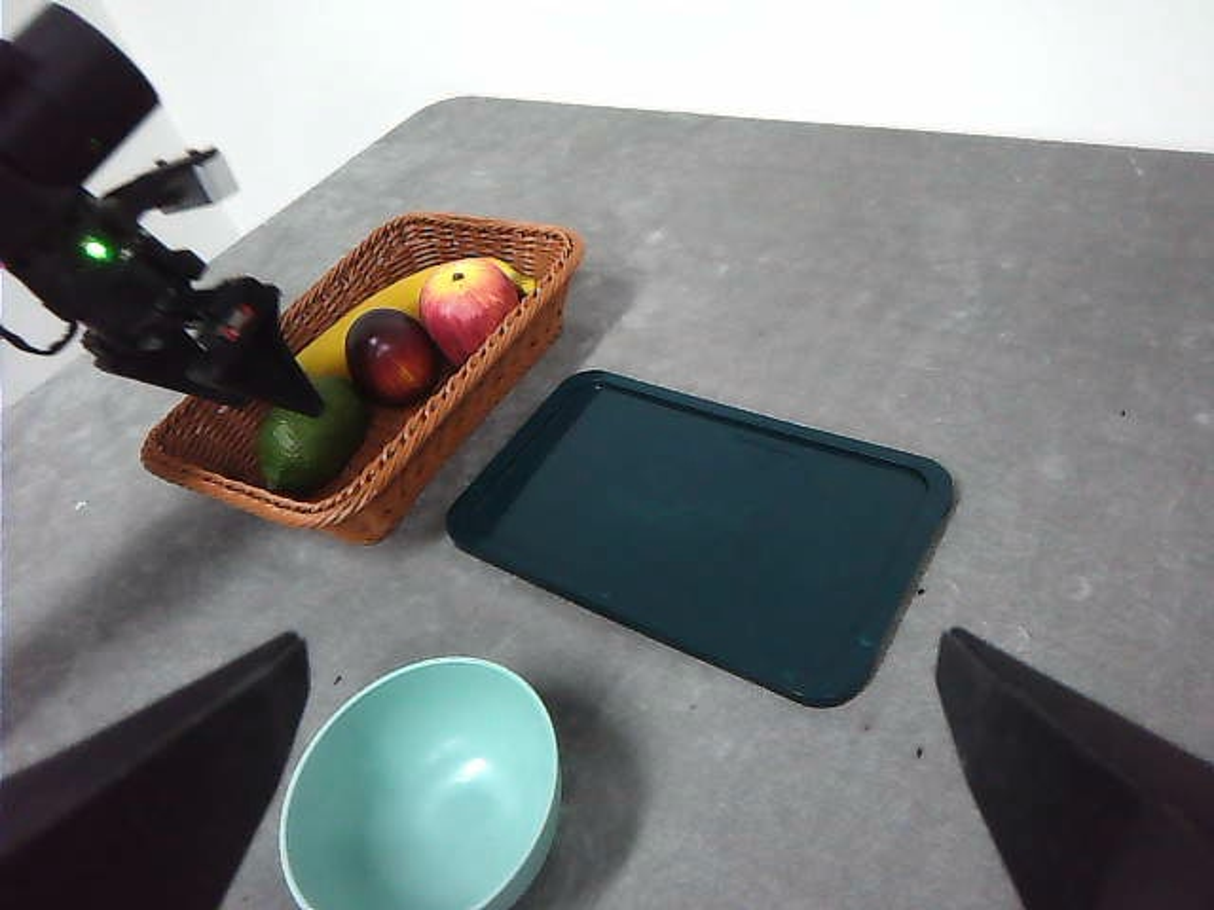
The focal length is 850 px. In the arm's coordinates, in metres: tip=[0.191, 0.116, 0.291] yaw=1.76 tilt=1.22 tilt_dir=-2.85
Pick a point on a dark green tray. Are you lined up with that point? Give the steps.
Dark green tray: at (755, 541)
Where the gripper would land if lowered vertically: below the image
Gap right in the image ≈ 0.009 m
Gap up in the image ≈ 0.249 m
Image right, in the arm's axes = (cos(yaw), sin(yaw)) = (cos(1.76), sin(1.76)) = (-0.188, 0.982)
Image up, in the arm's axes = (-sin(yaw), cos(yaw)) = (-0.982, -0.188)
Move = gap right × image right + gap up × image up = 0.009 × (-0.188, 0.982) + 0.249 × (-0.982, -0.188) = (-0.246, -0.038) m
New position = tip + move = (0.191, 0.116) + (-0.246, -0.038) = (-0.055, 0.078) m
Length of the move = √((-0.246)² + (-0.038)²) = 0.249 m
Lined up (within 0.02 m)? 0.249 ≥ 0.02, so no
